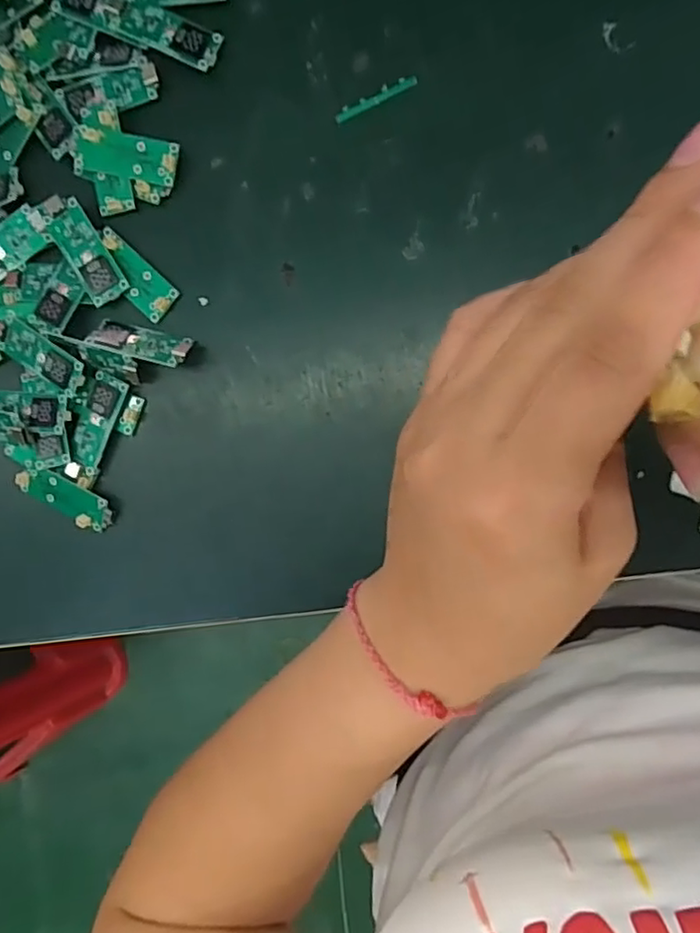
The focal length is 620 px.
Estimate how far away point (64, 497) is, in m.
0.297
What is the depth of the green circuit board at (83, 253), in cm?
28.7
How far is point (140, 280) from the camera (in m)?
0.287
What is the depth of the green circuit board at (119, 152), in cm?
28.4
